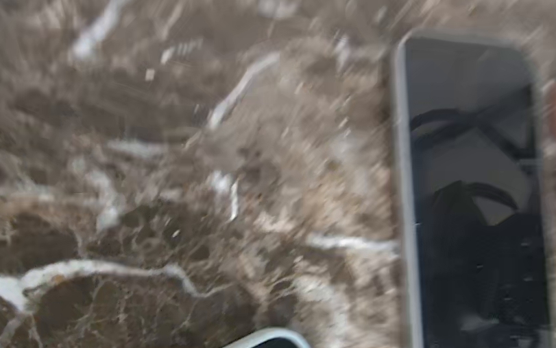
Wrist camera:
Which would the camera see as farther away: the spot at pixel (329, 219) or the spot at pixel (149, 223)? spot at pixel (329, 219)
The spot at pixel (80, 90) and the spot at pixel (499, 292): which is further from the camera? spot at pixel (499, 292)
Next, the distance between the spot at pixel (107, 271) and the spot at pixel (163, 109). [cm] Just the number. 5.9
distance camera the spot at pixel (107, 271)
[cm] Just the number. 14.9
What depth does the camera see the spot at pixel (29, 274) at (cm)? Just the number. 13.9
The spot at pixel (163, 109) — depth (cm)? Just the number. 17.1
